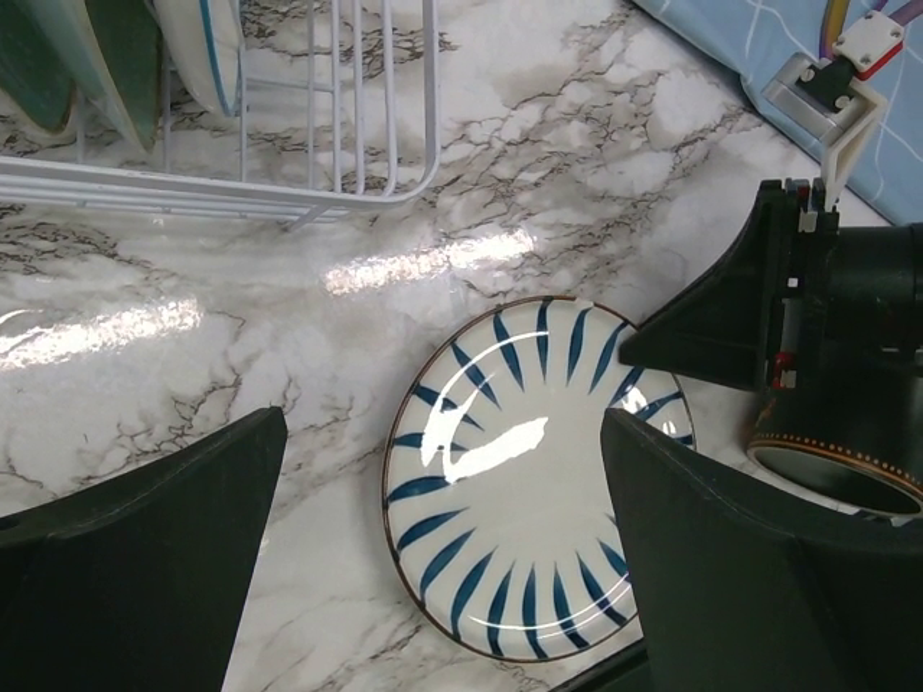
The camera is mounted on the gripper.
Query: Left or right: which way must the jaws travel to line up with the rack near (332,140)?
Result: Left, no doubt.
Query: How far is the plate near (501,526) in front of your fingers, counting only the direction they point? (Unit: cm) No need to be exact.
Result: 5 centimeters.
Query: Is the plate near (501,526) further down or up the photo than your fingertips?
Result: The plate near (501,526) is further down in the photo.
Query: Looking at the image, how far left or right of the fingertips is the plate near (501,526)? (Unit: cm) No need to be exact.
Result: Best guess: 3 centimeters to the right.
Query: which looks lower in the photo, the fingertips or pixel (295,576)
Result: Pixel (295,576) is lower in the photo.
